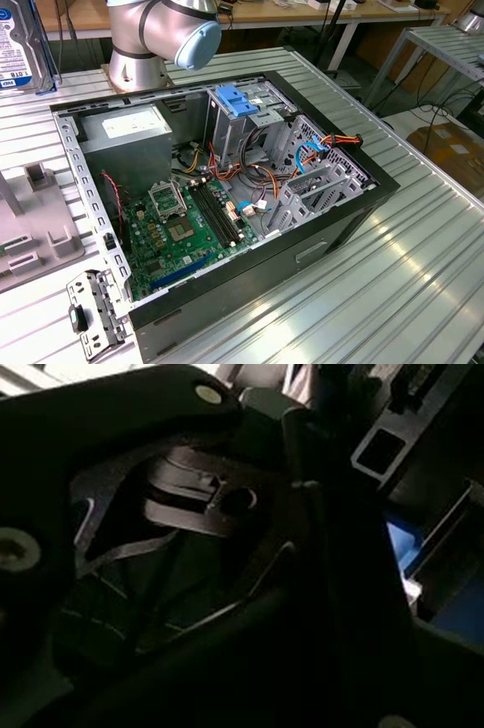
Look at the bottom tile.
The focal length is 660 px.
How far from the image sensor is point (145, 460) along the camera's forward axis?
3.91 inches

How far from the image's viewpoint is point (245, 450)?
0.371ft

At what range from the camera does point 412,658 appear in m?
0.079

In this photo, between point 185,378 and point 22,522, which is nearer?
point 22,522

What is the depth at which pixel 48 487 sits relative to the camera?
0.268ft

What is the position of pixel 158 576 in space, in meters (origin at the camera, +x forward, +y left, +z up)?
(1.451, 0.172, -0.060)

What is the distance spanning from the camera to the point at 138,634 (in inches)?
70.83

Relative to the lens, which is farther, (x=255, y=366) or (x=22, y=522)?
(x=255, y=366)

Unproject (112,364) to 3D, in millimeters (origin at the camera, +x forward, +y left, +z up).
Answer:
(497, 96, 135)

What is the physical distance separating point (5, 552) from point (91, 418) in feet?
0.088

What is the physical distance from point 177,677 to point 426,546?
0.074 metres

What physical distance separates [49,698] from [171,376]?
56 millimetres

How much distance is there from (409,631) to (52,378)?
48.2cm

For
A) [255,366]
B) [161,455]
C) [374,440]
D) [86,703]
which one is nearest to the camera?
[86,703]

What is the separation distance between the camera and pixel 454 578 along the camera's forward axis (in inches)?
4.79

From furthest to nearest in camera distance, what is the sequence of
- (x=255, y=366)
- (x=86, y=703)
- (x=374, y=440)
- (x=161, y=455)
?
(x=255, y=366), (x=374, y=440), (x=161, y=455), (x=86, y=703)

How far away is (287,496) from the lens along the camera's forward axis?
10.3 cm

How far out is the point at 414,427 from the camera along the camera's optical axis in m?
0.125

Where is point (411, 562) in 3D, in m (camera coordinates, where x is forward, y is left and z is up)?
(0.132, -0.034, -0.003)

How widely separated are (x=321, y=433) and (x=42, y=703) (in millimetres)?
65

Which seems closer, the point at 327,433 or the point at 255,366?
the point at 327,433

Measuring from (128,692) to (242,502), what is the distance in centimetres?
5.2

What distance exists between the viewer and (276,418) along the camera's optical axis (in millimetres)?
124
